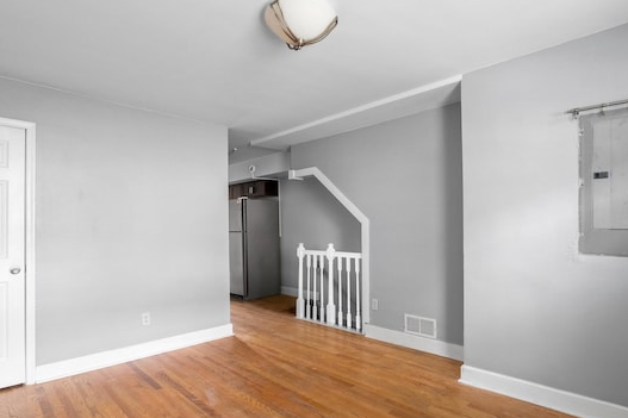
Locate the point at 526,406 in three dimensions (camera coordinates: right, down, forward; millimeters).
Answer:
(1433, 1340, 2333)

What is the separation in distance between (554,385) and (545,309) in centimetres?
50

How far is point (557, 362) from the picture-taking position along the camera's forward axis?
2.32 metres

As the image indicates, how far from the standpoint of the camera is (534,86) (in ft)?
8.22

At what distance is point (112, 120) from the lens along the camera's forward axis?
129 inches

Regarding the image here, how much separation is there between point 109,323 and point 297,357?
1.76m

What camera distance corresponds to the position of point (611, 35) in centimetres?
222

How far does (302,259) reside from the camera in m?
4.75

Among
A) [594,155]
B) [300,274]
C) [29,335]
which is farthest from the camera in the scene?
[300,274]

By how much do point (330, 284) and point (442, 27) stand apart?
2.90 metres

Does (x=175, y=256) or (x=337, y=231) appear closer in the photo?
(x=175, y=256)

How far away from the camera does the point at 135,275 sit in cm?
333

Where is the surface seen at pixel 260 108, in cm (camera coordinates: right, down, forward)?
(-55, -101, 359)

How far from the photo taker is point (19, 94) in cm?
280

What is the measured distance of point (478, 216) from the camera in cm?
275

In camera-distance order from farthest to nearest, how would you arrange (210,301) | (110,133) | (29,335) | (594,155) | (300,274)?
(300,274) → (210,301) → (110,133) → (29,335) → (594,155)

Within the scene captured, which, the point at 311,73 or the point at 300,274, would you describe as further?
the point at 300,274

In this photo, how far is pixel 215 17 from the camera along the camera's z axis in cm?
202

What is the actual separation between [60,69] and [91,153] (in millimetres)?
755

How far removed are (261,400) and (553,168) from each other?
257 centimetres

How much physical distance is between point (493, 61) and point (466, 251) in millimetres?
1451

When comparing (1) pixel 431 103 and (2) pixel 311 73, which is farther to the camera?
(1) pixel 431 103

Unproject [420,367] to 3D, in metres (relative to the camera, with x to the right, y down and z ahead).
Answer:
(0.93, 1.40, 3.03)
